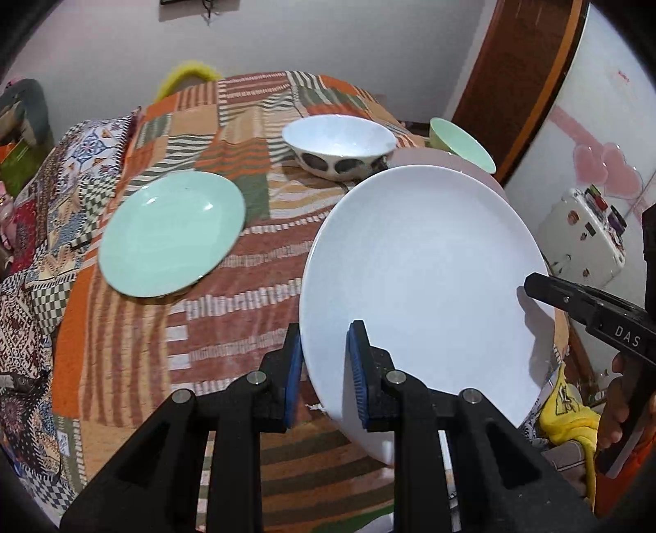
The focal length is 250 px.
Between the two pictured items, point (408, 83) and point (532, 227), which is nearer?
point (532, 227)

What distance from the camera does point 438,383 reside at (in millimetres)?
126

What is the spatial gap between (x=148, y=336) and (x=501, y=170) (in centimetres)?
158.6

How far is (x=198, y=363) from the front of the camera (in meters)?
0.169

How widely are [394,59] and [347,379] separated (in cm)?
197.2

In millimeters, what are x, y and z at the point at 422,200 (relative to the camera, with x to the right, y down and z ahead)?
(64, -44, 161)

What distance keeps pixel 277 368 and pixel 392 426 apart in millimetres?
45

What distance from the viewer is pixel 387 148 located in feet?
0.917

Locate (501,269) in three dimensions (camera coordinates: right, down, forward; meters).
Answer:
(0.132, 0.003, 0.160)

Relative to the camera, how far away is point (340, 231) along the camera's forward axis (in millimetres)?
139

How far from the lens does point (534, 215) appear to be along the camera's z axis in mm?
1033

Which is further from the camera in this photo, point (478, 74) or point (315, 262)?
point (478, 74)

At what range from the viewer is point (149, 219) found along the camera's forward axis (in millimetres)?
246

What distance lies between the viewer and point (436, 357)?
0.440ft

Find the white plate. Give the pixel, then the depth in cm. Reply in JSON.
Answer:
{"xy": [422, 279], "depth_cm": 15.2}

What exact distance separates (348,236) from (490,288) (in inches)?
4.43

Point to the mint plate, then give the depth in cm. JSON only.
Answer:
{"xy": [170, 232], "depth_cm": 24.2}

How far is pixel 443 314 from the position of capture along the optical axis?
14.7cm

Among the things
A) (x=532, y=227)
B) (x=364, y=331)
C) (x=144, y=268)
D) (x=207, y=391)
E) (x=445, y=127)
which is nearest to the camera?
(x=364, y=331)
